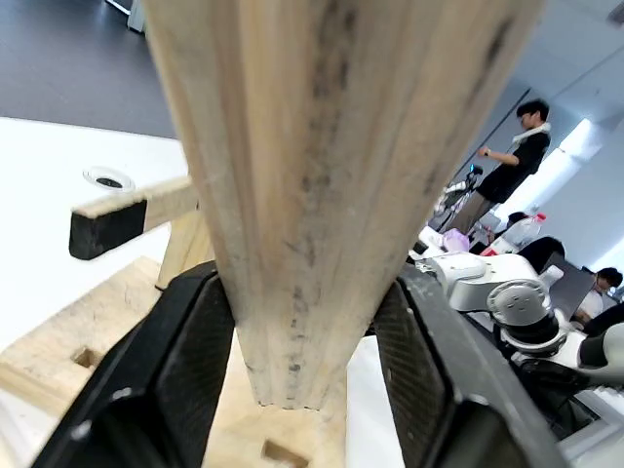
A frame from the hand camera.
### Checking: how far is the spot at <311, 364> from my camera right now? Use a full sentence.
The estimated depth of the spot at <311, 364> from the camera is 10 centimetres.

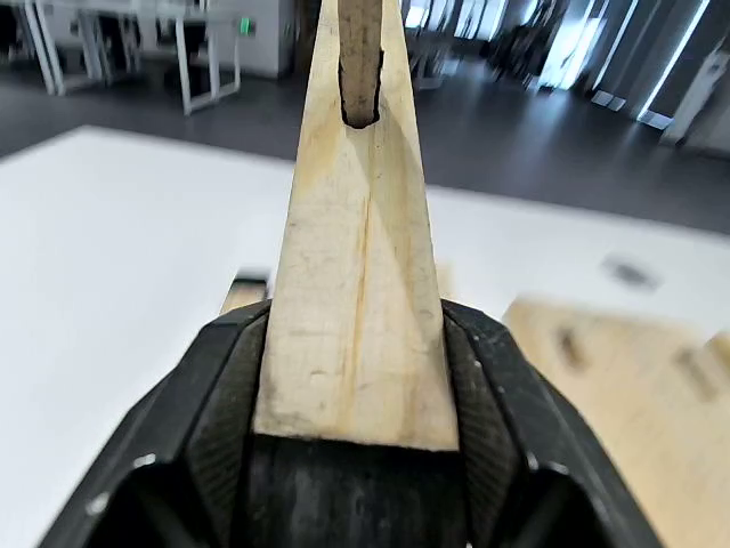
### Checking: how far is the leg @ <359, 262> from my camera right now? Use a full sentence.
The estimated depth of the leg @ <359, 262> from the camera is 9 centimetres.

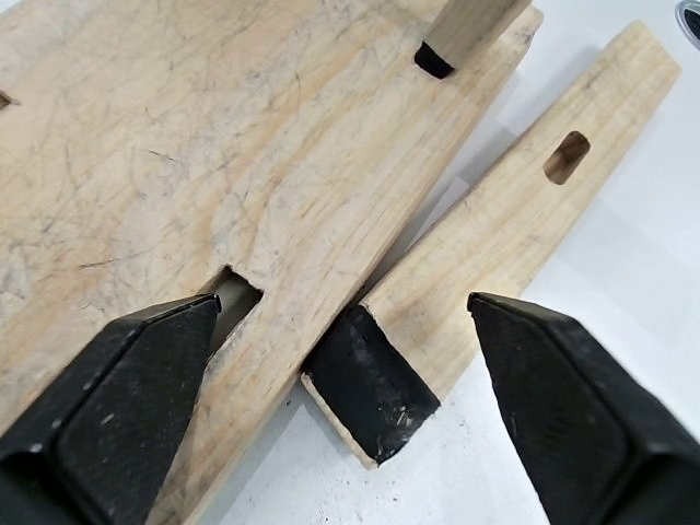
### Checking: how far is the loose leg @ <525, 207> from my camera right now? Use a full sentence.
The estimated depth of the loose leg @ <525, 207> from the camera is 12 centimetres.

